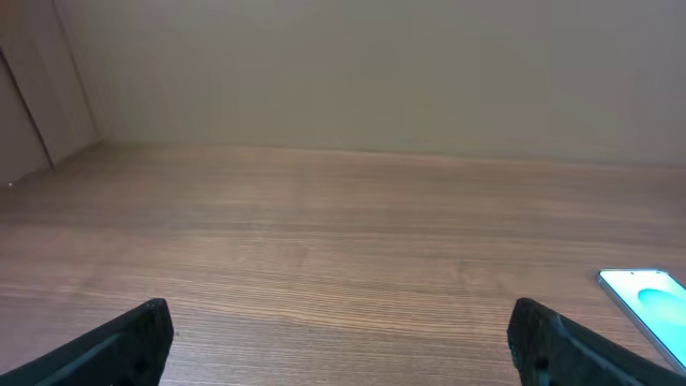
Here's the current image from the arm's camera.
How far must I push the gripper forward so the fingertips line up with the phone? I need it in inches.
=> 7.2 inches
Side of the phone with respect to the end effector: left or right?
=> right
